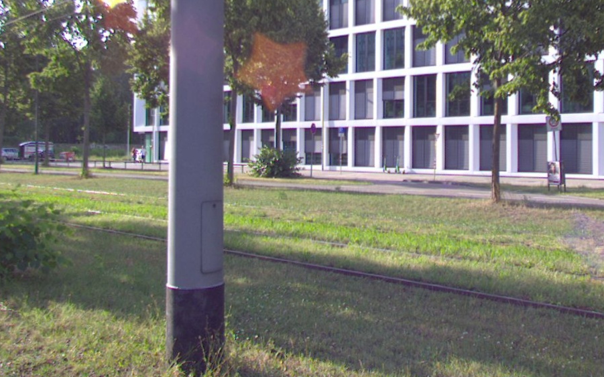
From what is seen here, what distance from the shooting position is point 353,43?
161 ft

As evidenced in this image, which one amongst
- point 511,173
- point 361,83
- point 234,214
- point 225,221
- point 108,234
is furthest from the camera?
point 361,83

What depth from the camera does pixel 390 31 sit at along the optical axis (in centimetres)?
4661

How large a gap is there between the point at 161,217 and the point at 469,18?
742cm

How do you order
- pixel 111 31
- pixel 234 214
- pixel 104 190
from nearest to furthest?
pixel 234 214
pixel 104 190
pixel 111 31

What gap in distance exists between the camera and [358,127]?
48864mm

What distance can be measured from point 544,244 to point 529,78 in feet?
16.1

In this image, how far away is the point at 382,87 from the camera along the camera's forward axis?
47459 mm

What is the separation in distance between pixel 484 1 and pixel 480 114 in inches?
1112

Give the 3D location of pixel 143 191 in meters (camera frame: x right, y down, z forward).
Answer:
(-5.08, 0.05, 22.19)

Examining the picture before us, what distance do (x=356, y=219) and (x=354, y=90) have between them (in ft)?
122

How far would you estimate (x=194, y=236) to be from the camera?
407 inches

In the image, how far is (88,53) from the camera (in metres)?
27.1

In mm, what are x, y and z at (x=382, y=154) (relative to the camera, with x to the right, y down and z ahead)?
(5831, -2375, 47642)

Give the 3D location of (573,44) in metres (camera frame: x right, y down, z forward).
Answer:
(5.52, -2.83, 13.03)

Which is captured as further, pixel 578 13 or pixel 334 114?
pixel 334 114

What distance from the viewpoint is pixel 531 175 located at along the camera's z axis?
38.9m

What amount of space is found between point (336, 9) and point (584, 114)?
21334 millimetres

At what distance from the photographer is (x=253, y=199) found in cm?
1828

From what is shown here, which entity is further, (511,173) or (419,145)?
(419,145)

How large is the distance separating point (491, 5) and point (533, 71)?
1.85 metres

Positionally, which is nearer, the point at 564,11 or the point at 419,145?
the point at 564,11

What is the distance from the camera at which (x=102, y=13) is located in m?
27.4
